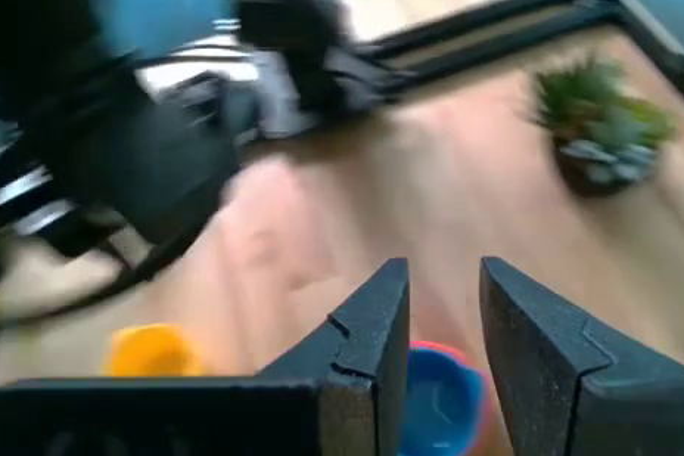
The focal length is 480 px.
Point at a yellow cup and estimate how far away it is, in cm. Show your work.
Location: (151, 350)
Endpoints: (110, 351), (191, 349)
Span in the image = √((191 - 110)² + (351 - 349)²) = 81 px
True span ≈ 6.3 cm
Depth = focal length × true span / span in the image = 480 × 6.3 / 81 = 37.3 cm
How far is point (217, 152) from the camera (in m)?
0.214
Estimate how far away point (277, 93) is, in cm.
52.4
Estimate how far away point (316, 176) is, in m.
0.497
